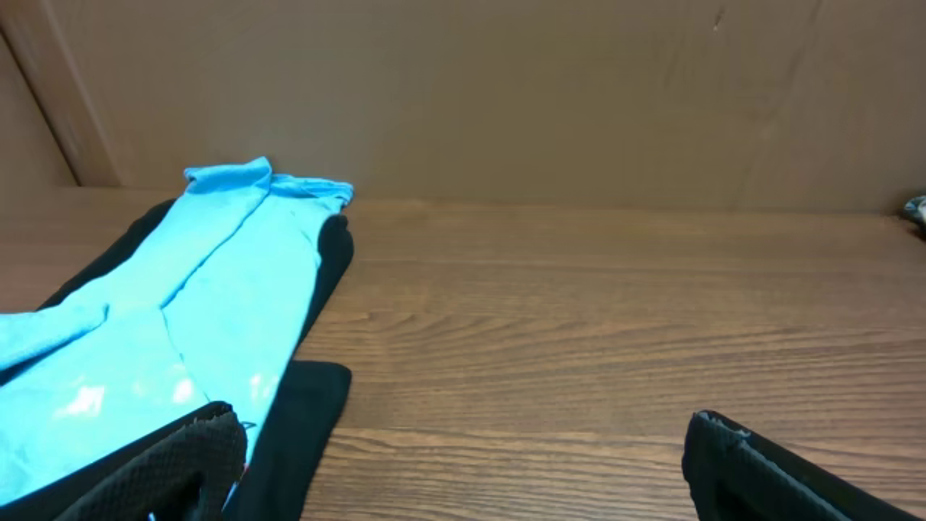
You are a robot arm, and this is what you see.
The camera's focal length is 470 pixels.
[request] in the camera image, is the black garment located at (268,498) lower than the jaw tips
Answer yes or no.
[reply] Yes.
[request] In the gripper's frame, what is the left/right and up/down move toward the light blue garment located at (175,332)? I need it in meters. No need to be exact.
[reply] You'd move 0.21 meters left and 0.13 meters down.
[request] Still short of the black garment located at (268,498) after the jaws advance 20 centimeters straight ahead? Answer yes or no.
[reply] No
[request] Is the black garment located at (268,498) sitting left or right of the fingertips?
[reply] It's left for the black garment located at (268,498).
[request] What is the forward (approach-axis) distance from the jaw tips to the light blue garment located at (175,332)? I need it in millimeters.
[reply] Roughly 217 millimeters.
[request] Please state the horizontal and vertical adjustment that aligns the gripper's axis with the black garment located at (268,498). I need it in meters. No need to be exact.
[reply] It's 0.10 meters left and 0.15 meters down.
